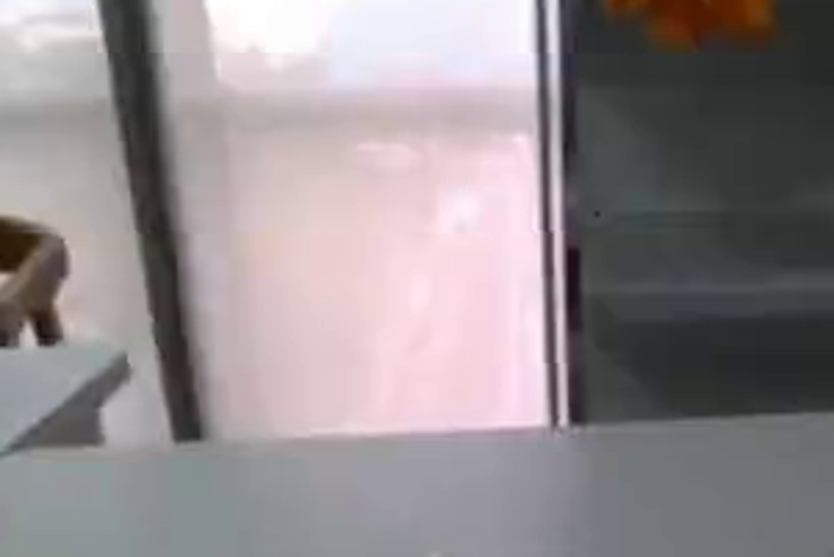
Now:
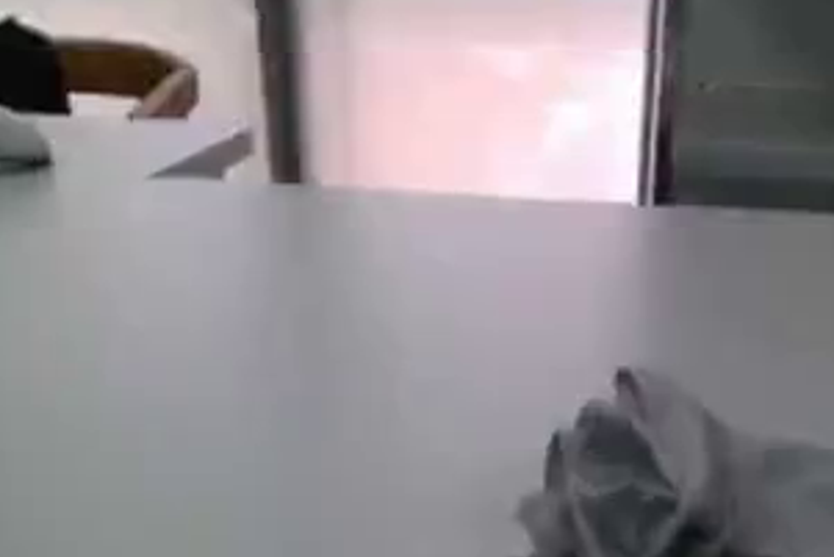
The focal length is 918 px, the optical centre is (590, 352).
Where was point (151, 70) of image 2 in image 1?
[13, 246]
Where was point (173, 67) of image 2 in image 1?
[38, 239]
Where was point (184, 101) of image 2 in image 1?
[53, 275]
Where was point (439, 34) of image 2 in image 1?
[324, 182]
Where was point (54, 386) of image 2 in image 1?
out of view
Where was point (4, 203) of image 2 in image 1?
out of view
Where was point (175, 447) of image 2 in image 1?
out of view
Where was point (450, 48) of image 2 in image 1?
[337, 195]
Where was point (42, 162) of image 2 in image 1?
out of view
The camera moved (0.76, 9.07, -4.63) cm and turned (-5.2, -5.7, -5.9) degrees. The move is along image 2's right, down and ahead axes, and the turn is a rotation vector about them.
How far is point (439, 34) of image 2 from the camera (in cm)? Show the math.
Match in image 1: (324, 182)
Lens distortion: small
With the camera's turn undone = (324, 182) rotated by (5.2, 5.7, 5.9) degrees = (439, 77)
Disparity in y = 77 - 34 = 43 px
Pixels from centre = 77 - 352 = -275 px
Depth = (focal length * move down - pixels from centre * move ahead) / disparity = (918 * 9.07 - (-275) * (-4.63)) / 43 = (8326.26 - 1273.25) / 43 = 7053.01 / 43 = 164.0 cm
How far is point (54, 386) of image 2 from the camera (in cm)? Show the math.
Match in image 1: out of view, so can't triangulate
Depth by eye: about 33.4 cm
